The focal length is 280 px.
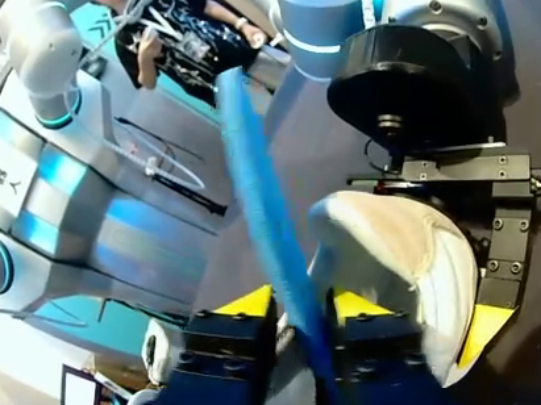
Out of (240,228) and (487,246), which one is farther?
(240,228)

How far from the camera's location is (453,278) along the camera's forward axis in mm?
88

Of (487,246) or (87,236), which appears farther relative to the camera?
(87,236)

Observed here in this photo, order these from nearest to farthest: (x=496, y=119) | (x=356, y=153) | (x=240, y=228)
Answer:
(x=496, y=119), (x=356, y=153), (x=240, y=228)

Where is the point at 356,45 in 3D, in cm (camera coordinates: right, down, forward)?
(3.7, -7.0, 10.5)

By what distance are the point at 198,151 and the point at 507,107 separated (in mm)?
2319

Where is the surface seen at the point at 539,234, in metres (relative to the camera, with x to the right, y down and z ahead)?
(0.159, 0.023, 0.107)

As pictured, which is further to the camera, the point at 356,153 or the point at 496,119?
the point at 356,153

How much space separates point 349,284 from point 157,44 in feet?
3.751

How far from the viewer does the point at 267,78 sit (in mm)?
1167

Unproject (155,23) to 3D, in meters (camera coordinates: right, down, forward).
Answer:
(-0.511, -0.740, 0.921)

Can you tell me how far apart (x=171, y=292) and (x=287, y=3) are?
2.443 feet

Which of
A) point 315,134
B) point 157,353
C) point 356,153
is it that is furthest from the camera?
point 157,353

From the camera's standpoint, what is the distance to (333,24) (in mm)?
218

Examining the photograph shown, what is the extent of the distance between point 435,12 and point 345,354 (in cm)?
19.1

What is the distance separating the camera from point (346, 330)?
7.8 cm

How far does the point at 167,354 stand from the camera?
1282 millimetres

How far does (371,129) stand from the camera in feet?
0.426

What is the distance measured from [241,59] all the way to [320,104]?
0.862m

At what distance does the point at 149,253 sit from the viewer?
0.669 meters

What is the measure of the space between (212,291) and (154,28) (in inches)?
41.91

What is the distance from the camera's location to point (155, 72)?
3.140 feet

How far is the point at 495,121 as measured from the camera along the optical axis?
0.156 metres
